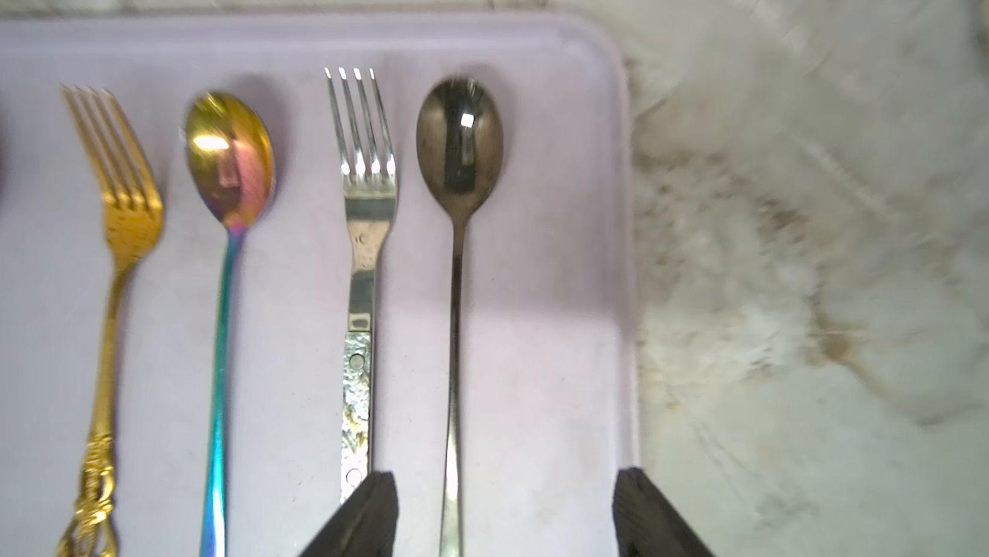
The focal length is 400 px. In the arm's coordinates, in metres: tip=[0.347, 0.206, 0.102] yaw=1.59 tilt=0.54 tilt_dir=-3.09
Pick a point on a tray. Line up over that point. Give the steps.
Tray: at (549, 434)
Spot straight below the gripper: (514, 397)
Error right in the picture ≈ 0.016 m
Error up in the picture ≈ -0.015 m
Picture right, in the arm's axes = (cos(yaw), sin(yaw)) = (cos(1.59), sin(1.59)) = (-0.019, 1.000)
Picture up, in the arm's axes = (-sin(yaw), cos(yaw)) = (-1.000, -0.019)
Move = error right * picture right + error up * picture up = 0.016 * (-0.019, 1.000) + (-0.015) * (-1.000, -0.019) = (0.015, 0.016) m
Goal = tip + move = (0.347, 0.206) + (0.015, 0.016) = (0.362, 0.222) m
Distance to move = sqrt(0.015^2 + 0.016^2) = 0.022 m
Already lined up (within 0.02 m)? 0.022 >= 0.02, so no
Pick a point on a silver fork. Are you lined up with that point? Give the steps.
Silver fork: at (367, 166)
Spot straight below the gripper: (514, 397)
Error right in the picture ≈ -0.069 m
Error up in the picture ≈ 0.099 m
Picture right, in the arm's axes = (cos(yaw), sin(yaw)) = (cos(1.59), sin(1.59)) = (-0.019, 1.000)
Picture up, in the arm's axes = (-sin(yaw), cos(yaw)) = (-1.000, -0.019)
Move = error right * picture right + error up * picture up = -0.069 * (-0.019, 1.000) + 0.099 * (-1.000, -0.019) = (-0.098, -0.071) m
Goal = tip + move = (0.347, 0.206) + (-0.098, -0.071) = (0.249, 0.135) m
Distance to move = sqrt((-0.098)^2 + (-0.071)^2) = 0.121 m
Lined up (within 0.02 m)? 0.121 >= 0.02, so no
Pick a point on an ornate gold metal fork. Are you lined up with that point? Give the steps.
Ornate gold metal fork: at (132, 206)
Spot straight below the gripper: (514, 397)
Error right in the picture ≈ -0.173 m
Error up in the picture ≈ 0.080 m
Picture right, in the arm's axes = (cos(yaw), sin(yaw)) = (cos(1.59), sin(1.59)) = (-0.019, 1.000)
Picture up, in the arm's axes = (-sin(yaw), cos(yaw)) = (-1.000, -0.019)
Move = error right * picture right + error up * picture up = -0.173 * (-0.019, 1.000) + 0.080 * (-1.000, -0.019) = (-0.077, -0.175) m
Goal = tip + move = (0.347, 0.206) + (-0.077, -0.175) = (0.270, 0.031) m
Distance to move = sqrt((-0.077)^2 + (-0.175)^2) = 0.191 m
Lined up (within 0.02 m)? 0.191 >= 0.02, so no
